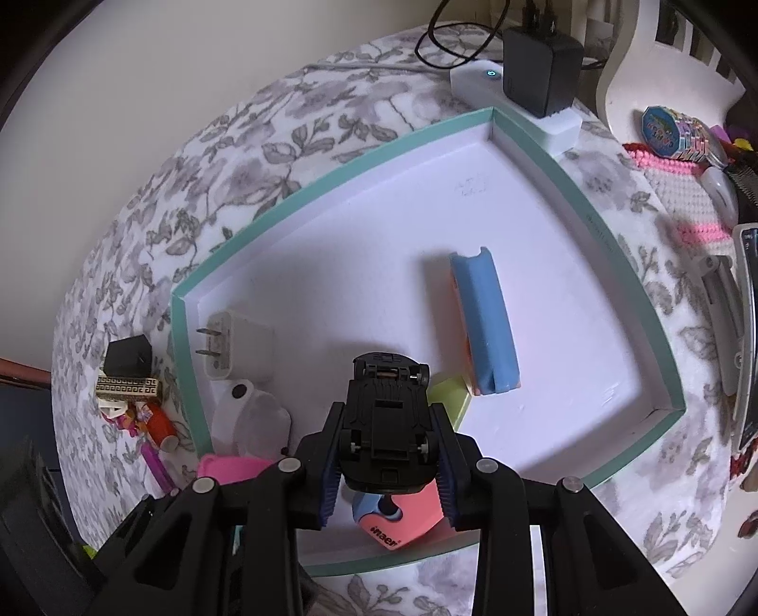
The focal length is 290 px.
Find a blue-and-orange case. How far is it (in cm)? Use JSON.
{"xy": [484, 322], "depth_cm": 11.6}
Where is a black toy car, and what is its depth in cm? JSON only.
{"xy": [386, 426], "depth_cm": 10.2}
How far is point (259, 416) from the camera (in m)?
0.151
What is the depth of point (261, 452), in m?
0.147
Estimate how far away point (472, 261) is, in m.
0.122
